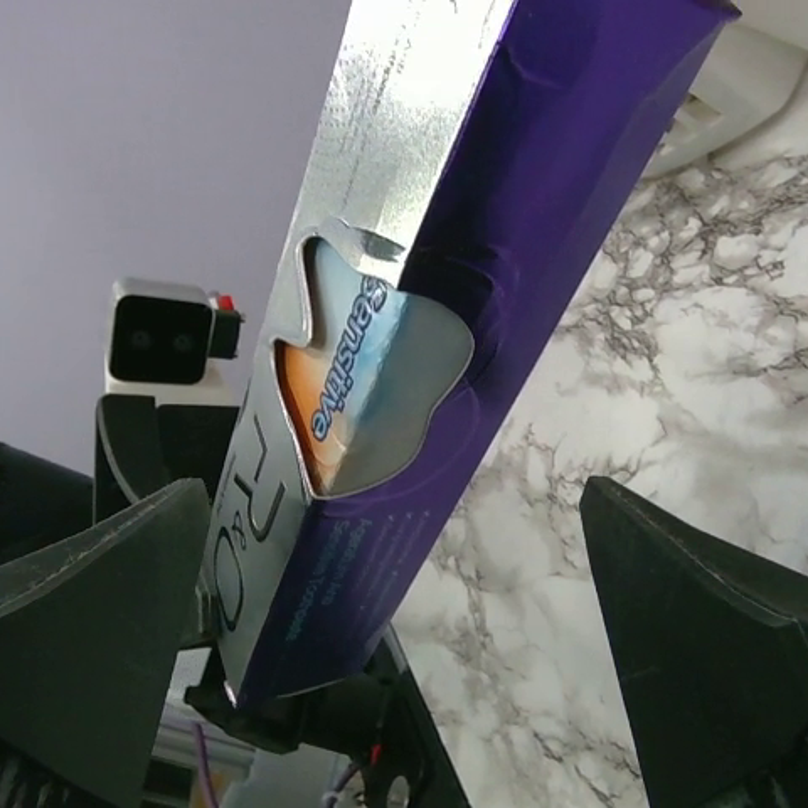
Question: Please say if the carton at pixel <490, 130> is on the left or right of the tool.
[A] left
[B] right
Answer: [B] right

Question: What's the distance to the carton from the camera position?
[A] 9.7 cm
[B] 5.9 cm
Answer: [A] 9.7 cm

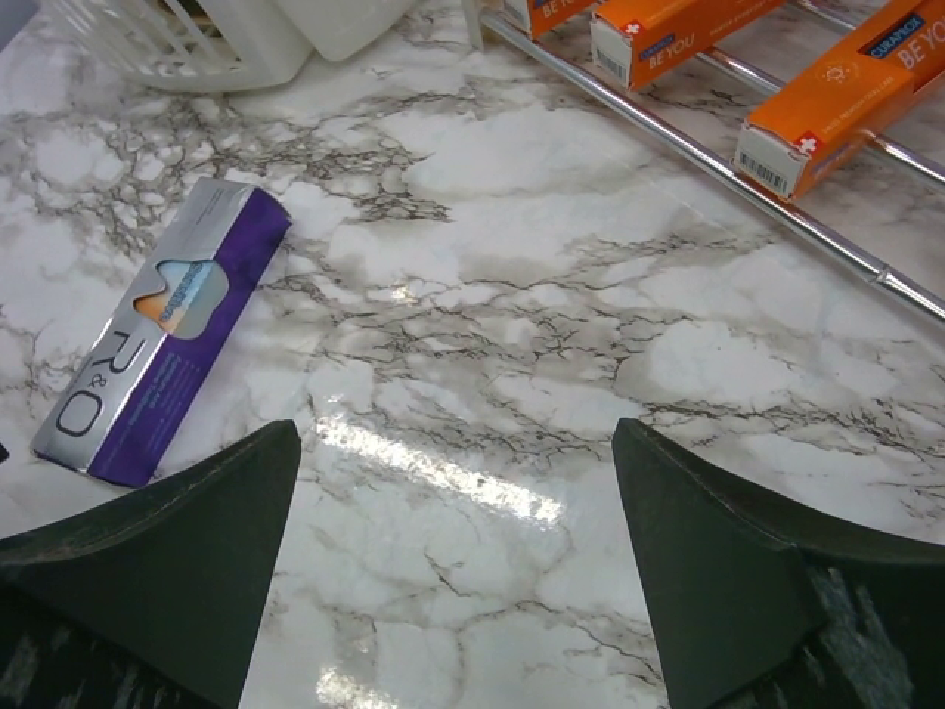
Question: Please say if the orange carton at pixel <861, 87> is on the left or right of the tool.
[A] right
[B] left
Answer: [A] right

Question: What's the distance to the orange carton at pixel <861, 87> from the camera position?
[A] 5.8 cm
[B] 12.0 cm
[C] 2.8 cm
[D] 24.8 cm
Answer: [D] 24.8 cm

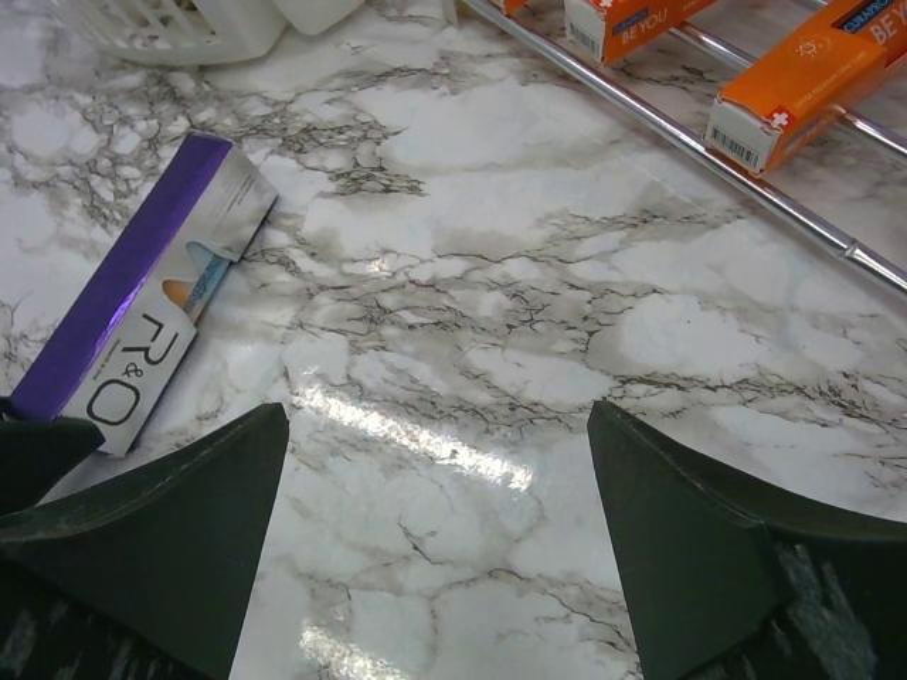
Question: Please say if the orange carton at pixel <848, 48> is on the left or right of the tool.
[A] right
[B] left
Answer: [A] right

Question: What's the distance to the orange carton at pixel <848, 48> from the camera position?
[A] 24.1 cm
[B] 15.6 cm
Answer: [A] 24.1 cm

